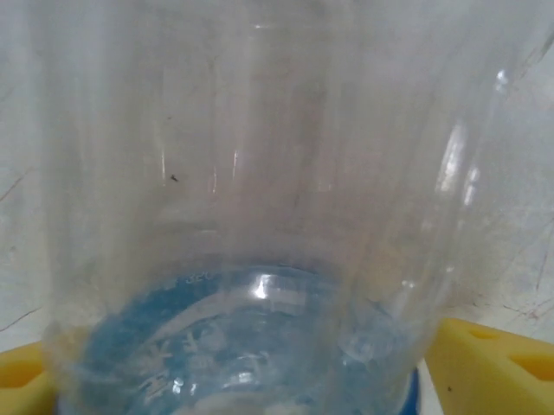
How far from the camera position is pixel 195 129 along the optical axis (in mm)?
86

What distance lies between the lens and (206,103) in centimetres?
8.4

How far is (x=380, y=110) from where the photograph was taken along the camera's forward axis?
0.273 feet

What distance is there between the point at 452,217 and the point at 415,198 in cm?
1.2

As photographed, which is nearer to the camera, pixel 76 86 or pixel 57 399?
pixel 57 399

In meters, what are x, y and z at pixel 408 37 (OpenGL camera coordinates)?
(0.031, 0.040, -0.078)

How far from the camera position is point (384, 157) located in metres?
0.087

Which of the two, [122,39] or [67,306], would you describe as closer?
[122,39]

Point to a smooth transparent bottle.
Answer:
(260, 173)

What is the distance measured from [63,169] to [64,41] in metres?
0.032

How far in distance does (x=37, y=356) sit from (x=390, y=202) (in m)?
0.089

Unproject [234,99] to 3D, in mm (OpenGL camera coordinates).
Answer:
(-10, 27, -84)

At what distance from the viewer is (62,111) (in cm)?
8.6

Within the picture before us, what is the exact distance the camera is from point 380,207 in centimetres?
9.1

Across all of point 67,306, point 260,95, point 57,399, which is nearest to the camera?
point 57,399

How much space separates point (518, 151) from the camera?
8.5 centimetres

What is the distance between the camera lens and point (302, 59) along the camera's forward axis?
8.0 cm

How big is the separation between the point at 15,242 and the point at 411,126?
0.375ft
